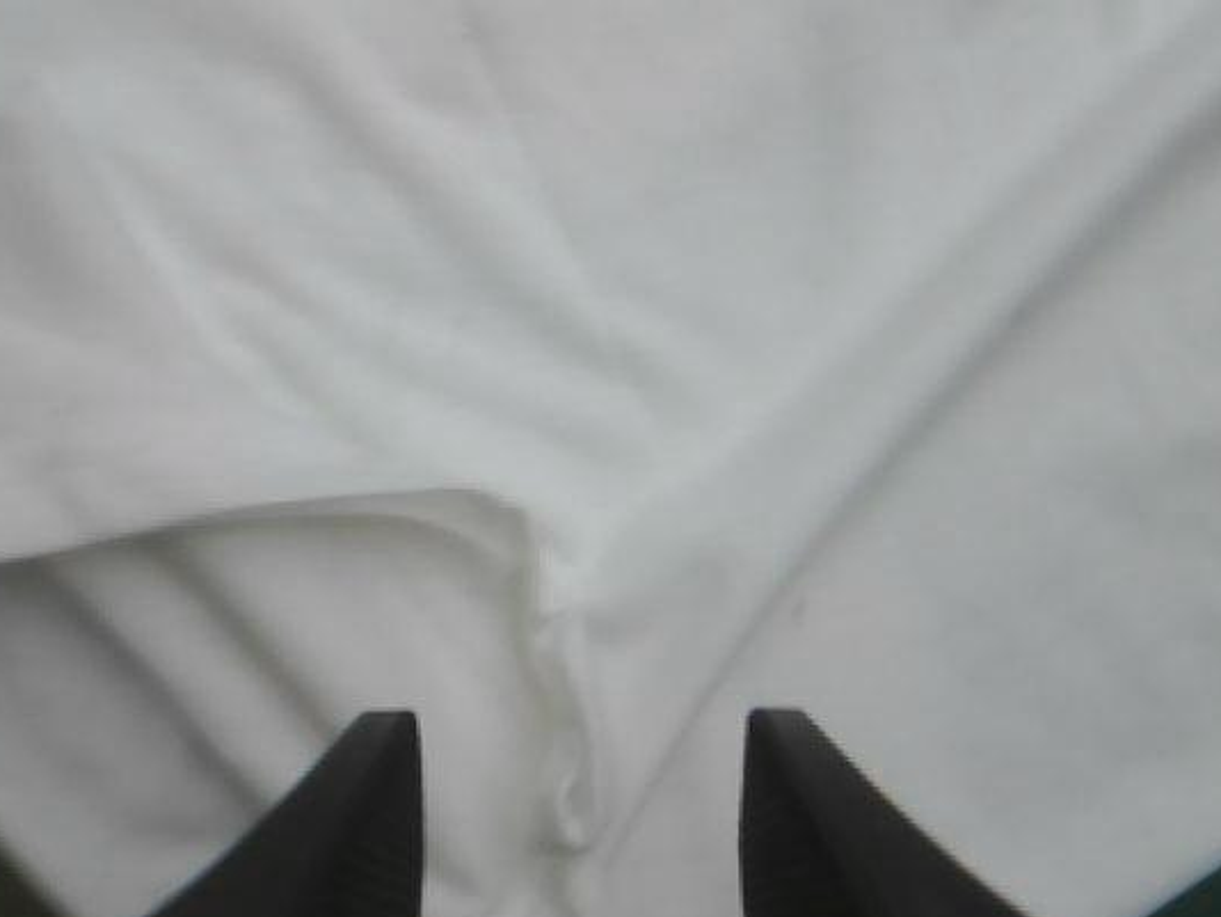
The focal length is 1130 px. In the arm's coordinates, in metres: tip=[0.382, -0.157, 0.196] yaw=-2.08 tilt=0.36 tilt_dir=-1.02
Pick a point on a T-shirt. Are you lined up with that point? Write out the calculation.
T-shirt: pixel (568, 618)
Spot straight below the gripper: (487, 622)
Gap right in the picture ≈ 0.016 m
Gap up in the picture ≈ 0.000 m
Picture right, in the arm's axes = (cos(yaw), sin(yaw)) = (cos(-2.08), sin(-2.08)) = (-0.487, -0.873)
Picture up, in the arm's axes = (-sin(yaw), cos(yaw)) = (0.873, -0.487)
Move = gap right × picture right + gap up × picture up = 0.016 × (-0.487, -0.873) + 0.000 × (0.873, -0.487) = (-0.008, -0.014) m
Goal = tip + move = (0.382, -0.157) + (-0.008, -0.014) = (0.374, -0.171) m
Distance to move = √((-0.008)² + (-0.014)²) = 0.016 m
Lined up (within 0.02 m)? 0.016 < 0.02, so yes
